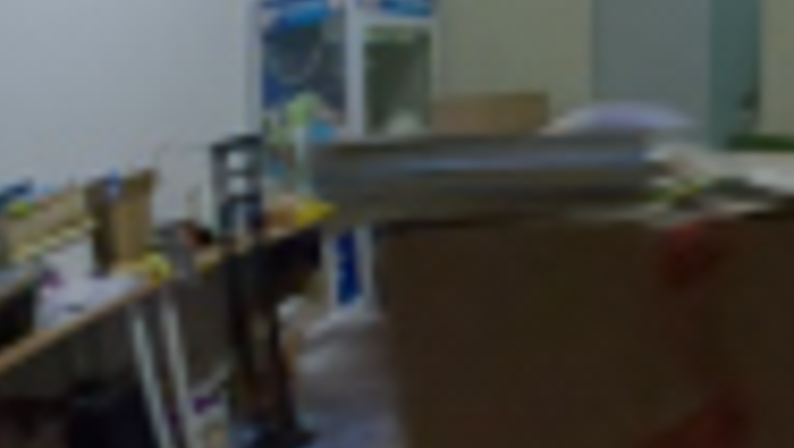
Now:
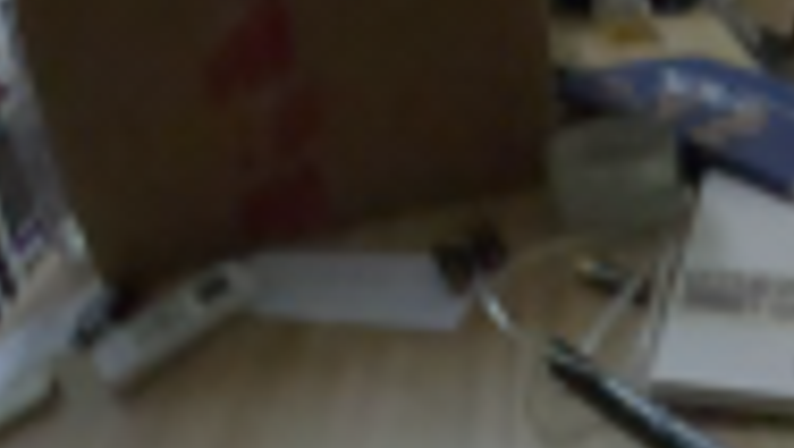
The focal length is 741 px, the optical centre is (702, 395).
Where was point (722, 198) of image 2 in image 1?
out of view
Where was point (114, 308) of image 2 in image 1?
out of view
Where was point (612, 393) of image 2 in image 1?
out of view
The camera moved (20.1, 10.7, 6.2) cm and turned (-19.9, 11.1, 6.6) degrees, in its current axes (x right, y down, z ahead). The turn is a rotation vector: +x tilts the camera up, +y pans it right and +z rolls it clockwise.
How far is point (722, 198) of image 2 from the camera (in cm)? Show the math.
In image 1: out of view, so can't triangulate
Depth: about 49.1 cm
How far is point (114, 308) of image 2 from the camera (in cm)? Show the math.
In image 1: out of view, so can't triangulate
Depth: about 42.3 cm
